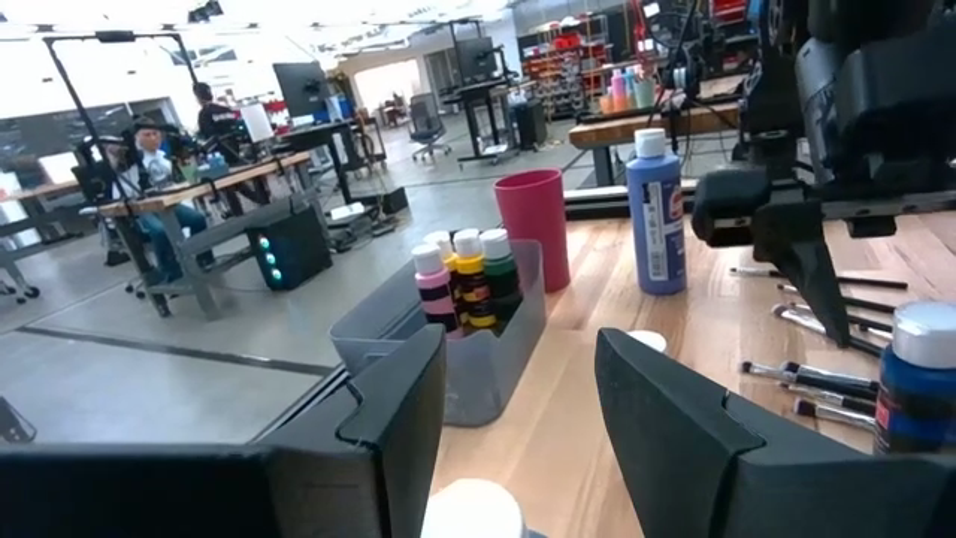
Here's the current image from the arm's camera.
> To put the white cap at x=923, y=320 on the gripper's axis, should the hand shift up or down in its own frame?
down
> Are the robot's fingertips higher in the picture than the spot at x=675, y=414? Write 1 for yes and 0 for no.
1
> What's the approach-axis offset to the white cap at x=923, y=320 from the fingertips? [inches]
roughly 3.6 in
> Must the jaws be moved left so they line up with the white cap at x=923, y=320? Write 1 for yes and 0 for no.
0
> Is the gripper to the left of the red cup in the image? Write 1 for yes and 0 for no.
1
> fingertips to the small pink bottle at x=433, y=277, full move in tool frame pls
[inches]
2.2 in left, 4.1 in down, 13.0 in forward
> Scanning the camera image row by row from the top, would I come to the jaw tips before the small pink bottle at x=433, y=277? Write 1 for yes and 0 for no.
0
